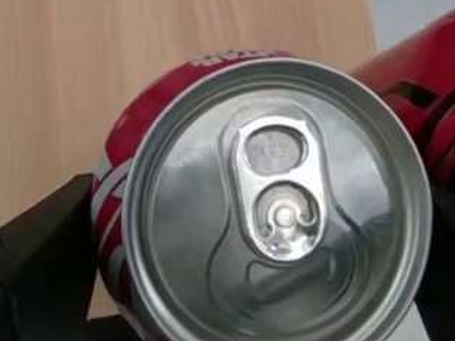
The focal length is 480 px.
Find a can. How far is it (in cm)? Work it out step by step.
Location: (261, 201)
Edges: (100, 164), (422, 272)
Apparent span = √((422 − 100)² + (272 − 164)²) = 340 px
Real span ≈ 6.0 cm
Depth = focal length × real span / apparent span = 480 × 6.0 / 340 = 8.5 cm
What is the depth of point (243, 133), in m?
0.082
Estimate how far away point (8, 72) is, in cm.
20.2
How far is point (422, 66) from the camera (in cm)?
9.9
